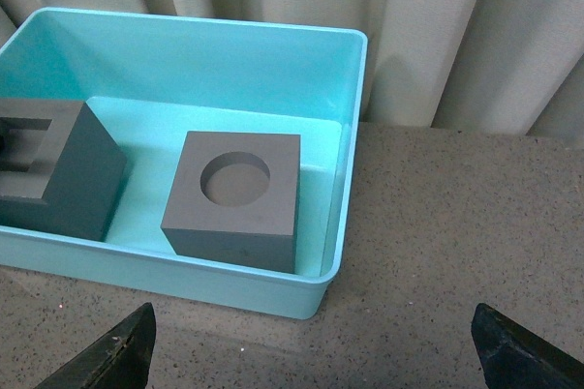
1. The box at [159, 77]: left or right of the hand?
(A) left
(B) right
A
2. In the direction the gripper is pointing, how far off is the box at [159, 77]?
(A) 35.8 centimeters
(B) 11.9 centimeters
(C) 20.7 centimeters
A
